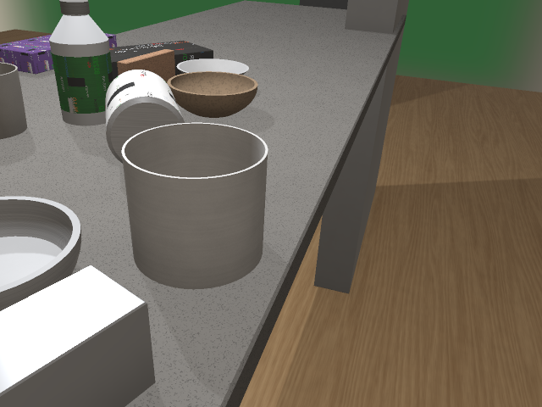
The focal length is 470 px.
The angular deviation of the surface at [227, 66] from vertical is 43°.
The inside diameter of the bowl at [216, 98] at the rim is 4.3 inches.
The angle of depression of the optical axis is 29°.
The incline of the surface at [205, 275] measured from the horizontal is 90°.
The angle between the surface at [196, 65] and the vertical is 43°.
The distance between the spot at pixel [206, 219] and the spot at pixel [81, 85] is 13.3 inches.
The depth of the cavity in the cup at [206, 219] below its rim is 2.9 inches.
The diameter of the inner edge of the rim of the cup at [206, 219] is 3.6 inches.
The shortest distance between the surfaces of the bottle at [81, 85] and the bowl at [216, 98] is 2.6 inches.
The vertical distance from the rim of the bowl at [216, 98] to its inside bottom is 1.2 inches.
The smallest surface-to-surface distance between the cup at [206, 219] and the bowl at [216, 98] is 8.6 inches.
